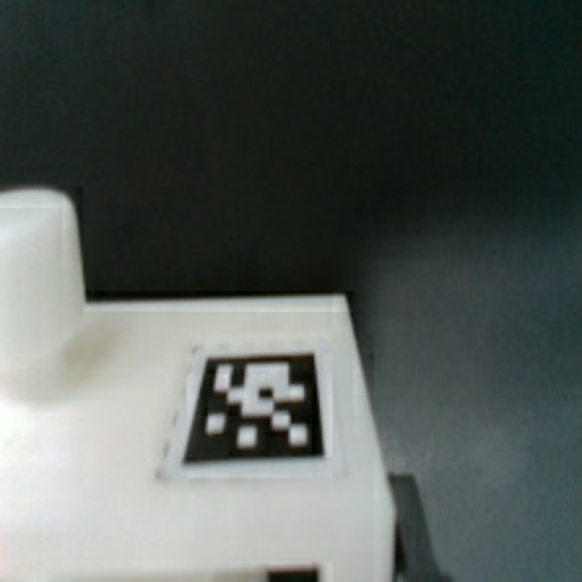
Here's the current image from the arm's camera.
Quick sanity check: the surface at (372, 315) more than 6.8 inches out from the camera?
no
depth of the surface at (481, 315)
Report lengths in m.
~0.099 metres
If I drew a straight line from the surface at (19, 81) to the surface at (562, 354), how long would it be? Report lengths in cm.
~13.0 centimetres
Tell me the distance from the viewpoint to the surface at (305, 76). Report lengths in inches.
~3.5 inches
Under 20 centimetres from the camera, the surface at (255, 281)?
yes
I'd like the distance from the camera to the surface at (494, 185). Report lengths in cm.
~9.4 centimetres
